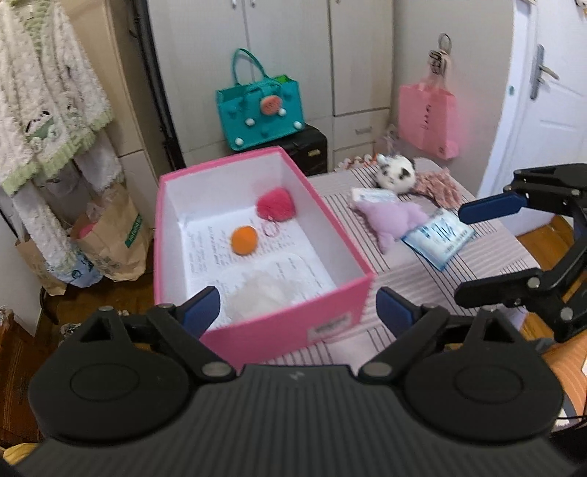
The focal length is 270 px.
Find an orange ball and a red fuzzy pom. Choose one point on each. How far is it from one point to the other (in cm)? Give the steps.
Orange ball: pixel (244, 239), depth ≈ 40.0 cm
Red fuzzy pom: pixel (276, 204), depth ≈ 45.2 cm
Offset across the image ≈ 7.0 cm
Depth offset = 45.2 − 40.0 = 5.2 cm
Straight-line distance = √(offset across the image² + depth offset²) = √(7.0² + 5.2²) = 8.7 cm
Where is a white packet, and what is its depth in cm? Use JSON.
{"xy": [374, 197], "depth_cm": 47.1}
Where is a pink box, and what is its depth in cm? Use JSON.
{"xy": [257, 330], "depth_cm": 22.6}
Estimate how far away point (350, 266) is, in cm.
29.1
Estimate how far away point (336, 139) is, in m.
1.306
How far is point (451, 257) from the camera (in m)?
0.375
